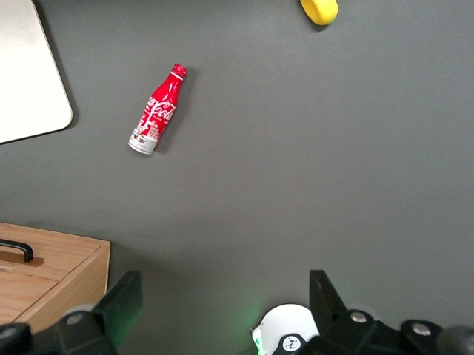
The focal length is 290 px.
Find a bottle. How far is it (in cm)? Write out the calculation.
Position in the image: (161, 103)
Edges: (138, 151), (181, 66)
Apparent span = √((181 - 138)² + (151 - 66)²) = 95 px
Physical span ≈ 18.9 cm
Depth = focal length × physical span / apparent span = 290 × 18.9 / 95 = 57.7 cm
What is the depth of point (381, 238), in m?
0.673
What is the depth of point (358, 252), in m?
0.681
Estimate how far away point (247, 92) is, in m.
0.595
